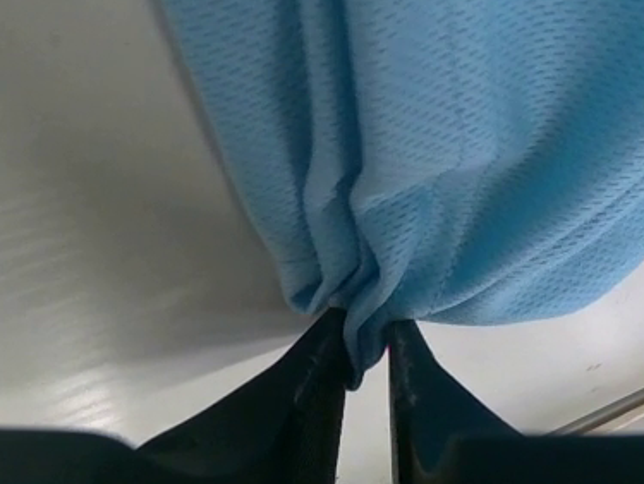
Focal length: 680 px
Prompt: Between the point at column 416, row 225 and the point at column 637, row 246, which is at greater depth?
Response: the point at column 637, row 246

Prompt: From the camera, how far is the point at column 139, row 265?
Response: 11 cm

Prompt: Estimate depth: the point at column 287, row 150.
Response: 10 cm

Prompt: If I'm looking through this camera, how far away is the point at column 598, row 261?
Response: 15 cm

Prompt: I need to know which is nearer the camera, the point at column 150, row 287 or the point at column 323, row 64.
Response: the point at column 323, row 64

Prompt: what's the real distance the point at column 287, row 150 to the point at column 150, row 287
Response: 4 cm

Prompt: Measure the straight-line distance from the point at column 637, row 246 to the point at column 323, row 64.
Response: 10 cm

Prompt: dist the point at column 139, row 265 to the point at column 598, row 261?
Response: 10 cm

